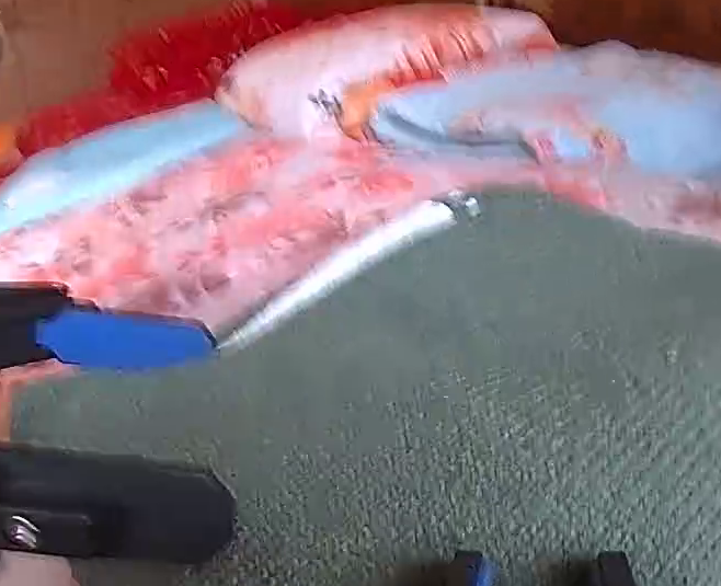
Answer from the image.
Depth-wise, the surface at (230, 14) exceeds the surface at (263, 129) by 1.19 m.
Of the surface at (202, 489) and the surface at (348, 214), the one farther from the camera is the surface at (348, 214).
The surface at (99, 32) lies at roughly 3.91 m from the camera.
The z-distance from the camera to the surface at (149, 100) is 2.35 m.
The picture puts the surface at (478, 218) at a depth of 0.26 m.
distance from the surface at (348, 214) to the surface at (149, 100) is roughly 2.14 m
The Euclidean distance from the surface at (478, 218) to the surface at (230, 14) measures 2.65 m.
